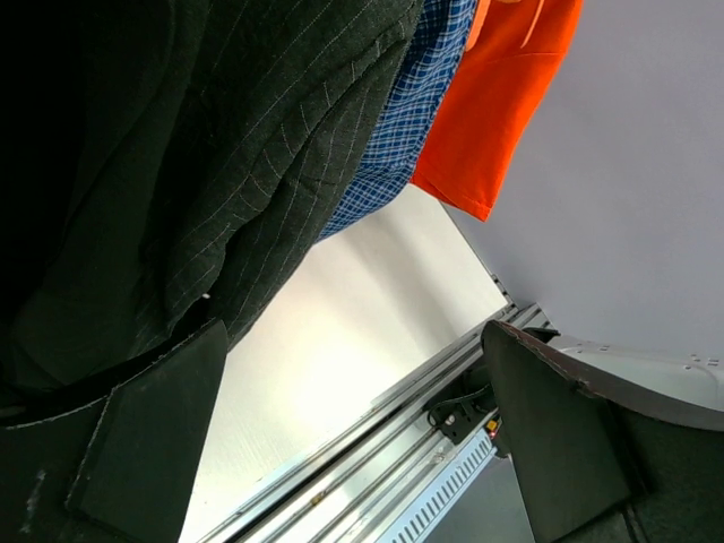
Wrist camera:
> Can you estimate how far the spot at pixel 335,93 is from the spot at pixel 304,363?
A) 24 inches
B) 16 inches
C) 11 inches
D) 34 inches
B
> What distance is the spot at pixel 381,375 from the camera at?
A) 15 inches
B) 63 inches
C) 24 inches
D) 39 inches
C
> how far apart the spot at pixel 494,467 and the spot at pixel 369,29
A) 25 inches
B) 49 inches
A
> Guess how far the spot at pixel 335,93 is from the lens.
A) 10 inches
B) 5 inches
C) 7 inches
C
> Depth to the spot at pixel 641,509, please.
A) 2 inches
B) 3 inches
B
